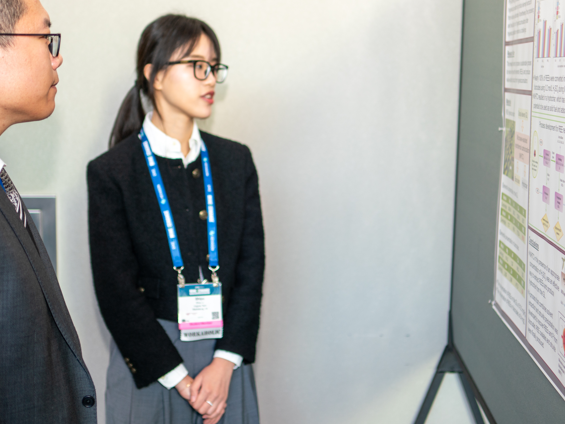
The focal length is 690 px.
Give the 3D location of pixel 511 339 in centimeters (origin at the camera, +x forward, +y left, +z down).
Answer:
(164, -54, 30)

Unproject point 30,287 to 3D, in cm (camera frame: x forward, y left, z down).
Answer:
(126, 45, 13)

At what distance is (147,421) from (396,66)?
137 cm

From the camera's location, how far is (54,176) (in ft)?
7.85

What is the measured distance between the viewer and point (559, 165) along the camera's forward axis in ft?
4.17

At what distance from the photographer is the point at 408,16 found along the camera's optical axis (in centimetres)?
230

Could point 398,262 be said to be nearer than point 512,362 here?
No

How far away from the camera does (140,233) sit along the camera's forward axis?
2012 mm

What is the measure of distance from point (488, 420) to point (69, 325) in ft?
3.80

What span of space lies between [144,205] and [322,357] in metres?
0.91

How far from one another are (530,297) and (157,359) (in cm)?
104

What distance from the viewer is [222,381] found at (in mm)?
2041

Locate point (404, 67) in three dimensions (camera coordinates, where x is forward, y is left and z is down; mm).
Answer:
(2329, -417, -492)

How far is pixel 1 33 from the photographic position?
4.25 feet

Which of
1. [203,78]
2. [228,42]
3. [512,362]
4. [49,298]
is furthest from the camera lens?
[228,42]

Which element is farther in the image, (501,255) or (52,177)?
(52,177)

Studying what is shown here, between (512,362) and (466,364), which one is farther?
(466,364)

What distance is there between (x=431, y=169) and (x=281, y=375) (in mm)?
903

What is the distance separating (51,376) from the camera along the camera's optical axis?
1.32 metres

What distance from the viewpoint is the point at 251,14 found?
90.6 inches

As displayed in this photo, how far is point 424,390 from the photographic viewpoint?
2.53 meters

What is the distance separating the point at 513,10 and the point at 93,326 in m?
1.73

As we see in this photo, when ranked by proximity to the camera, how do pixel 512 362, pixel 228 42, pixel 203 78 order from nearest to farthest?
pixel 512 362 → pixel 203 78 → pixel 228 42
